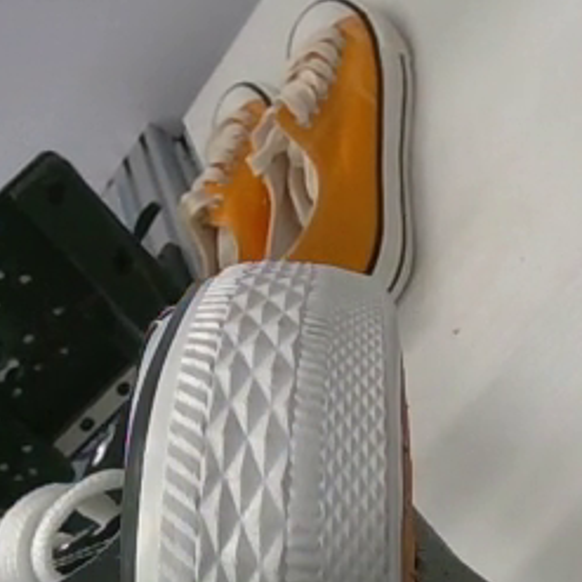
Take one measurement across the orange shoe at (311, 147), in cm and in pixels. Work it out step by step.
True size ≈ 9.0 cm
Opposite edges: (255, 147), (408, 147)
Apparent size = 408 - 255 = 153 px
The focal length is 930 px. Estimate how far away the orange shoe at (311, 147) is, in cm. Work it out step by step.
Distance = focal length · true size / apparent size = 930 · 9.0 / 153 = 54.7 cm
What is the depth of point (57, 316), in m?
0.33
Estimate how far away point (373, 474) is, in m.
0.09
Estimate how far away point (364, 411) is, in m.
0.09
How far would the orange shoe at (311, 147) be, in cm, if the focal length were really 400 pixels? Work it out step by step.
Distance = focal length · true size / apparent size = 400 · 9.0 / 153 = 23.5 cm
